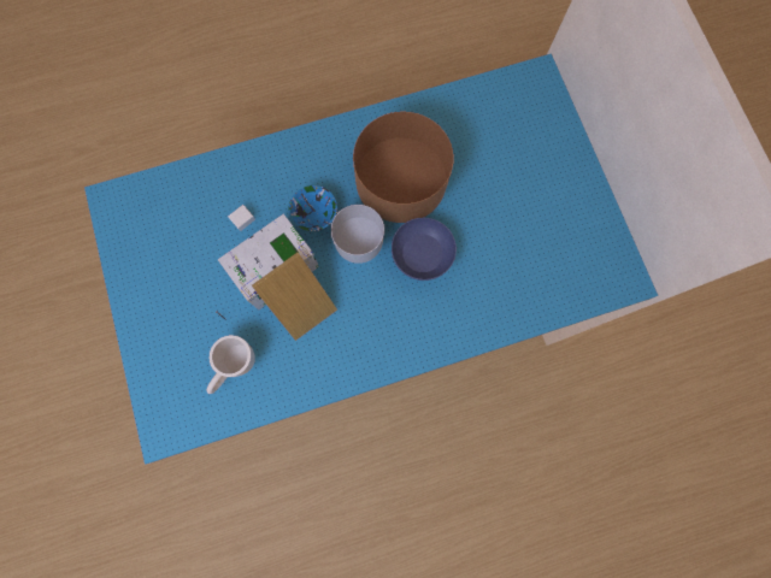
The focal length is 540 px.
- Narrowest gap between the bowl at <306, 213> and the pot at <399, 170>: 48mm
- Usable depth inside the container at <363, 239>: 59mm
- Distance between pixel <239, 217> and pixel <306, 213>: 128mm
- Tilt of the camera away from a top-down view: 13°
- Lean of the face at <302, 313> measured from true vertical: 42°
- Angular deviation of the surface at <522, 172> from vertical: 90°
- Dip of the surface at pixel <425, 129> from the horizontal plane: 90°
